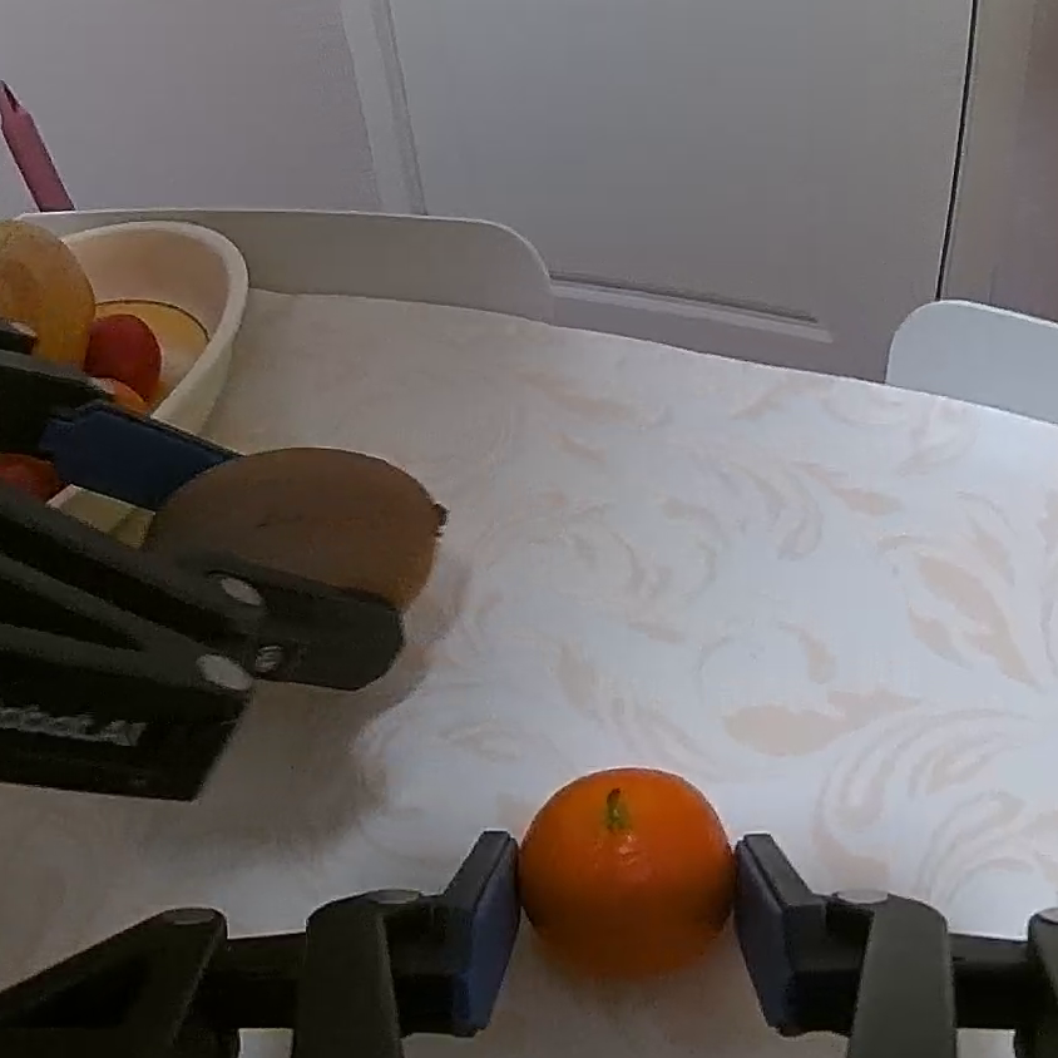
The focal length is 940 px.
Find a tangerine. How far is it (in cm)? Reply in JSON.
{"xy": [623, 873], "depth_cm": 12.7}
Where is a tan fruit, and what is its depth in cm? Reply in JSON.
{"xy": [11, 267], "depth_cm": 20.6}
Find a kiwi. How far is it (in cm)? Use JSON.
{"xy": [310, 510], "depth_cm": 17.0}
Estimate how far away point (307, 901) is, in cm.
17.1
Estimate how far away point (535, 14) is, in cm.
99.7
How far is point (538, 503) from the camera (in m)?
0.24
